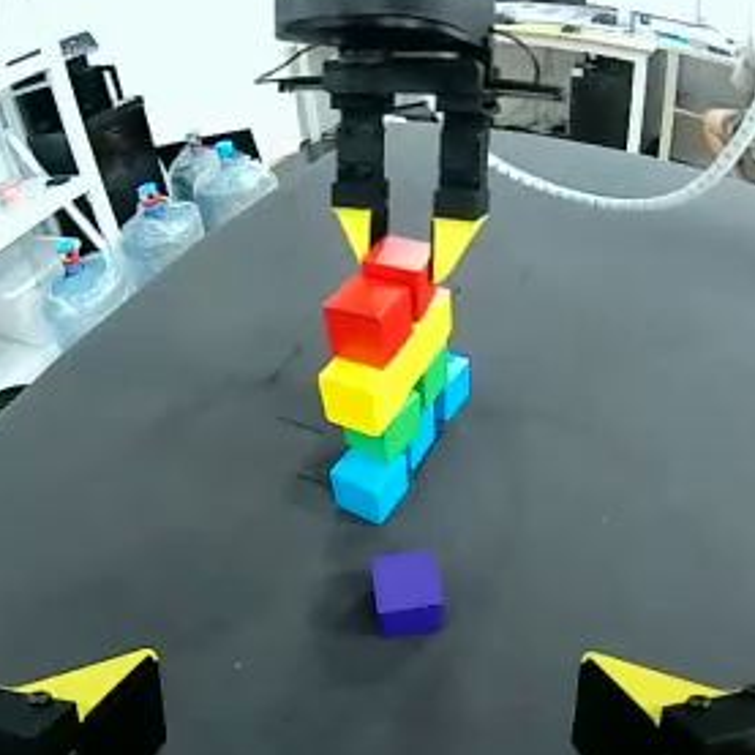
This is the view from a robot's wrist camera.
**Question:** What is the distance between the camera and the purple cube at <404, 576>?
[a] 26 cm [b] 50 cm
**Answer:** [a] 26 cm

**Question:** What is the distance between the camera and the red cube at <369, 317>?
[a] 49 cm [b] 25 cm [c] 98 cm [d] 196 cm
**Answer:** [b] 25 cm

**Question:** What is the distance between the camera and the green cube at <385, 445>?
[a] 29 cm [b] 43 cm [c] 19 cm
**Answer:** [a] 29 cm

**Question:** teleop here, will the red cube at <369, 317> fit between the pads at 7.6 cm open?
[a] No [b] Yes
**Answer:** [b] Yes

